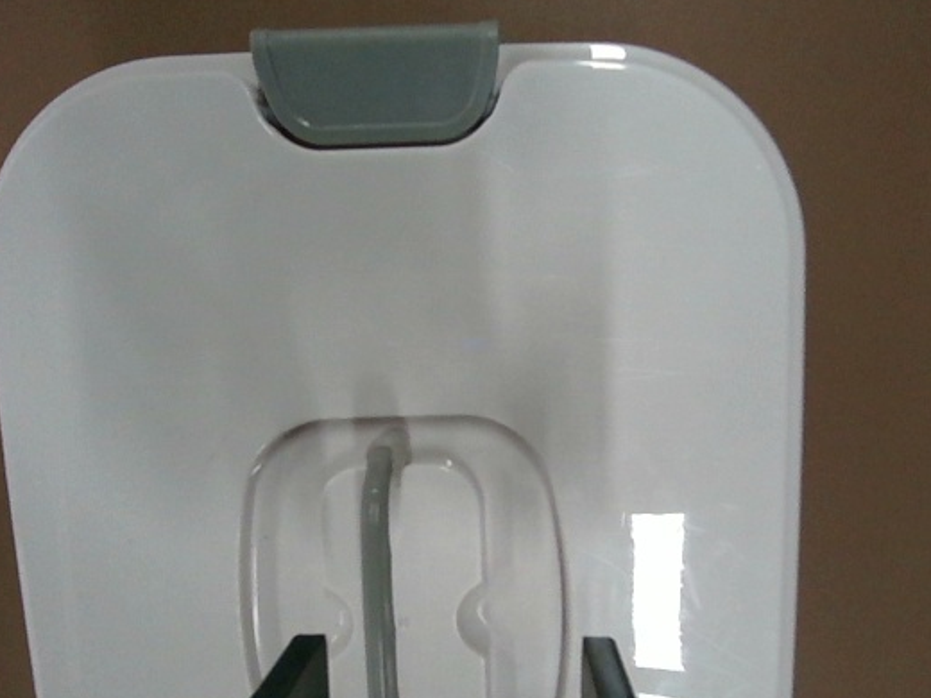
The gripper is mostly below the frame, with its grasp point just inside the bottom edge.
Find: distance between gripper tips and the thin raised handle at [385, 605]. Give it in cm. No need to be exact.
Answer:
5 cm
